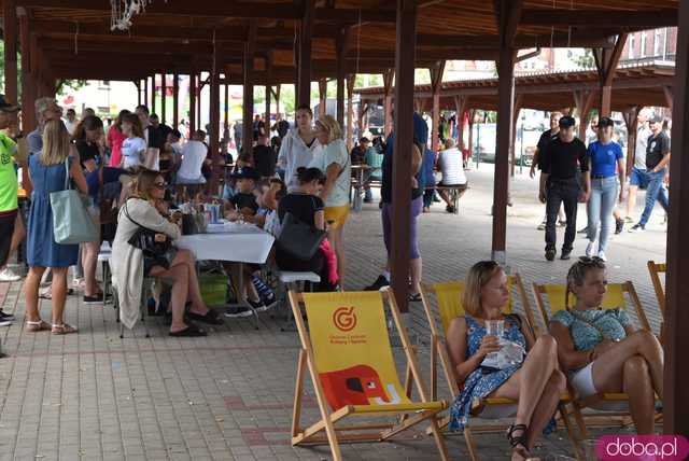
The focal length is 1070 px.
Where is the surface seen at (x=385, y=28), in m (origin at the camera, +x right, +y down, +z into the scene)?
(0.65, -3.15, 16.66)

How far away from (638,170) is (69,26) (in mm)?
8775

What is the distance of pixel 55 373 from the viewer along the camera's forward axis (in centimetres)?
655

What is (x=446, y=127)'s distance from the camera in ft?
115

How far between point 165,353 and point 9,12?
5.40 metres

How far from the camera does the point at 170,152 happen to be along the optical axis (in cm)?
1698

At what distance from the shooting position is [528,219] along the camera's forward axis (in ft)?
59.1

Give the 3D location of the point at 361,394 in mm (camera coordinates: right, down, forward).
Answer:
(77, 756, 4910)

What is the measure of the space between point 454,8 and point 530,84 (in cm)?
1175

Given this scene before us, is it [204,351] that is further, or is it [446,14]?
[446,14]

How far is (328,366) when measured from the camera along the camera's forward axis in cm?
502

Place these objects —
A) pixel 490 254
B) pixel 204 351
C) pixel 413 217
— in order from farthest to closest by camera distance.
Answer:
1. pixel 490 254
2. pixel 413 217
3. pixel 204 351

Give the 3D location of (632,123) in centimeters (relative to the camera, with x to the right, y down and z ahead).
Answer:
(708, -263, 2622)

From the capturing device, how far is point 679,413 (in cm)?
330

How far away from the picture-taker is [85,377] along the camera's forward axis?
254 inches

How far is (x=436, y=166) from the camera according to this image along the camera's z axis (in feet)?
65.3

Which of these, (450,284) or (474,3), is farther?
(474,3)

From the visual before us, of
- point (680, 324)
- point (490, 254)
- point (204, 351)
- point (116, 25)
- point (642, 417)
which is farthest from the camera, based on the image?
point (490, 254)

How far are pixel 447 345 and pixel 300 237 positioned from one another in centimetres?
308

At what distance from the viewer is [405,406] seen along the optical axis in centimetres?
457

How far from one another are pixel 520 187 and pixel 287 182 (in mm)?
17096

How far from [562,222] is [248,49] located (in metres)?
5.59

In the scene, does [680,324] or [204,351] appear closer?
[680,324]
